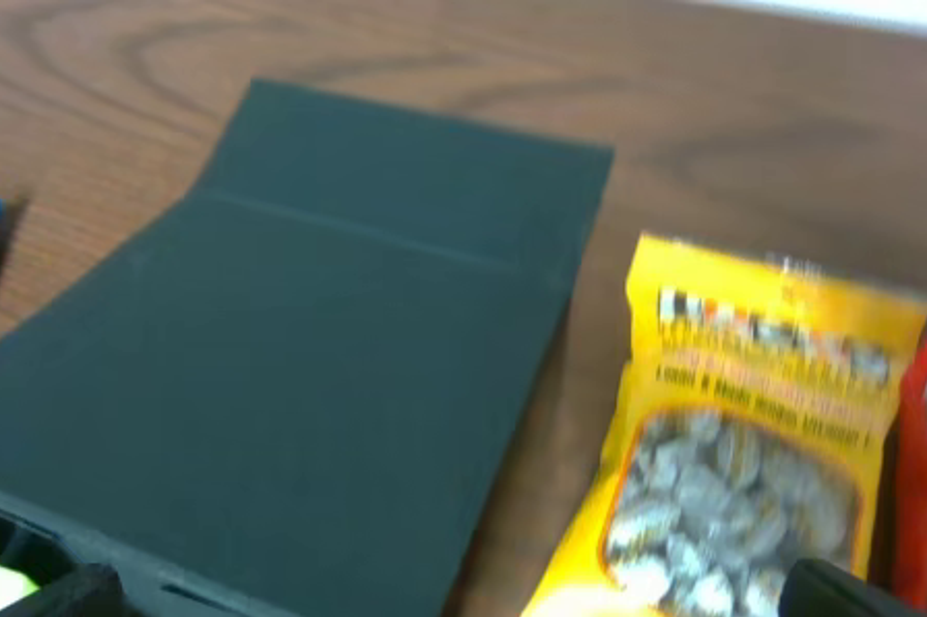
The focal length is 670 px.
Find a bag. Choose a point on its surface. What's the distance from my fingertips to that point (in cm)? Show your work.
Where the fingertips would meet: at (441, 616), depth ≈ 9.5 cm
Bag: at (772, 344), depth ≈ 25.4 cm
Ahead = object depth - fingertip depth = 25.4 - 9.5 = 15.9 cm
Right of the fingertips ≈ 12.6 cm
Down from the fingertips ≈ -4.4 cm
Total distance = √(ahead² + right² + down²) = √(15.9² + 12.6² + (-4.4)²) = 20.8 cm
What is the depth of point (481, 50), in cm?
35.7
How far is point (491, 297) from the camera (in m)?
0.29
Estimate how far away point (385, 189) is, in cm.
33.1
